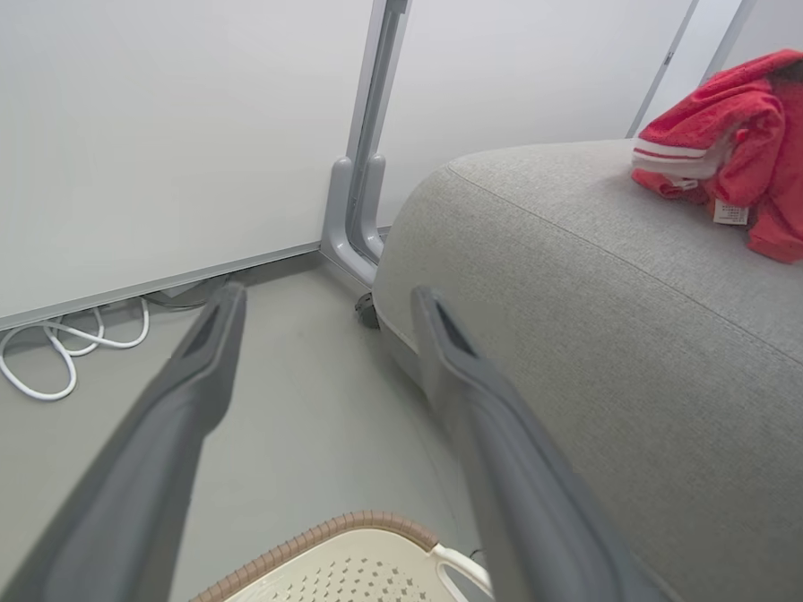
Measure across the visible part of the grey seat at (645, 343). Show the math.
Actual size ≈ 33.6 cm
Edges: (645, 189), (645, 560)
Size in the image = 560 − 189 = 371 px
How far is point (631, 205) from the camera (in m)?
0.414
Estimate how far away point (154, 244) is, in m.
0.621
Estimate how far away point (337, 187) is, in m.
0.777
